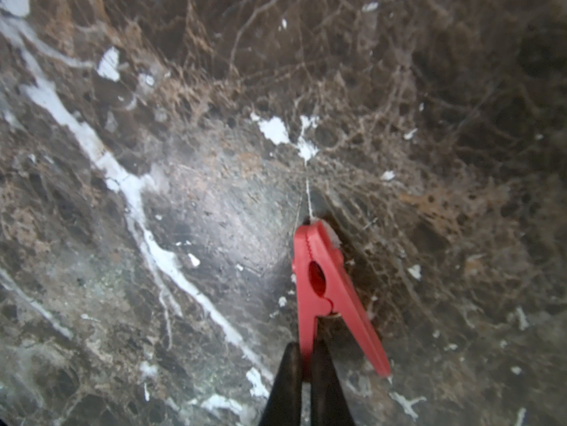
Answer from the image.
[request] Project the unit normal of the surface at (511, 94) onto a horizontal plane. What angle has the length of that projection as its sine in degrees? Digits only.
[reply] 0
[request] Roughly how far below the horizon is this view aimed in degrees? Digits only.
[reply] 72
